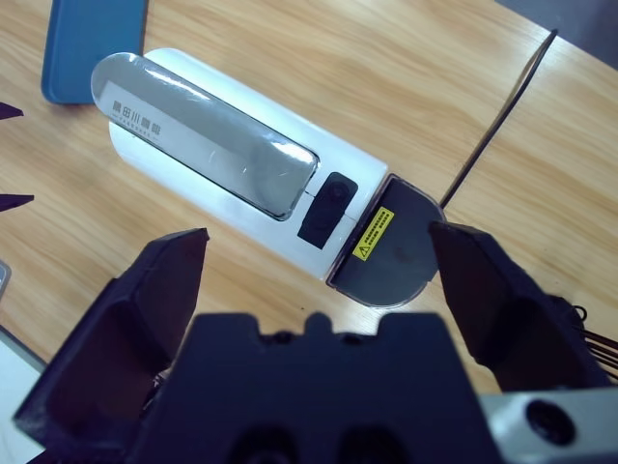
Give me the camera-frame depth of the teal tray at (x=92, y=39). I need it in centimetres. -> approx. 43.2 cm
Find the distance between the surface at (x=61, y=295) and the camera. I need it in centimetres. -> approx. 44.9 cm
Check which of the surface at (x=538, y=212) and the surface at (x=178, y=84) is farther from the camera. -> the surface at (x=538, y=212)
